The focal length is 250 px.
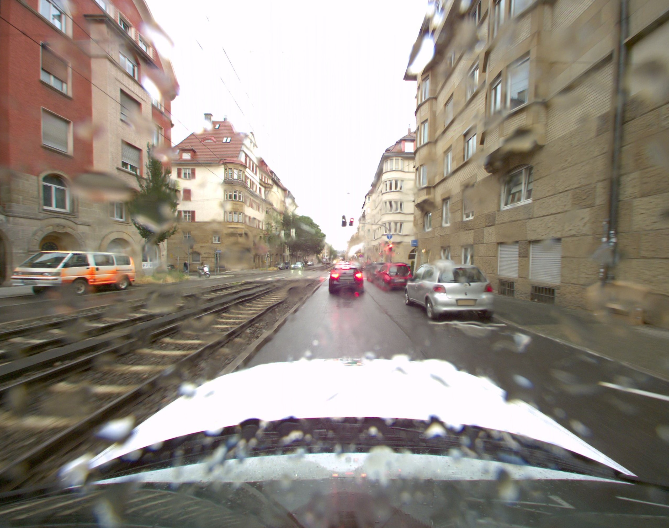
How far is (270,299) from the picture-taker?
11308 millimetres

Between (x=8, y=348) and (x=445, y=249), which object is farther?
(x=445, y=249)

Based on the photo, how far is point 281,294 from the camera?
1313cm

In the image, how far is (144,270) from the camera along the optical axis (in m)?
21.7

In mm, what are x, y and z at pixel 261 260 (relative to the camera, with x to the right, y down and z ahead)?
(-14786, -583, 51997)

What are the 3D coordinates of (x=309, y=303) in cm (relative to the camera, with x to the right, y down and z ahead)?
(-93, 147, 955)

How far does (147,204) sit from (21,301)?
807cm

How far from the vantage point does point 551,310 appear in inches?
280

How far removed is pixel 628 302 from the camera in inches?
225

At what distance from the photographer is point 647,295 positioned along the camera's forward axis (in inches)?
217

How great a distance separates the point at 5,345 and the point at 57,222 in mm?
14049

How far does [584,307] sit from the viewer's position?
6973 mm

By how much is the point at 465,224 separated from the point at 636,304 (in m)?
8.86

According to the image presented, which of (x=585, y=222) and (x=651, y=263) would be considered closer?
(x=651, y=263)

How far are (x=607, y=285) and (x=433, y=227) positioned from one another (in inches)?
517

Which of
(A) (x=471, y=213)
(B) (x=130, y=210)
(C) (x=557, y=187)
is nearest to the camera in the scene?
(C) (x=557, y=187)

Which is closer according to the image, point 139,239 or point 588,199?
point 588,199

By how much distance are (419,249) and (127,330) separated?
2068 centimetres

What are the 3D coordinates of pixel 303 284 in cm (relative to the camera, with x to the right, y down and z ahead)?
(-231, 152, 1919)

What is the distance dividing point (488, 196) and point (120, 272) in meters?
18.8

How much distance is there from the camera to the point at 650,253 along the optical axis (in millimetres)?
5430

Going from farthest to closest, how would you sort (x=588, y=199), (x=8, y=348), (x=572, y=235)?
(x=572, y=235), (x=588, y=199), (x=8, y=348)

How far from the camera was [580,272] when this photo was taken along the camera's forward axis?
7131 millimetres
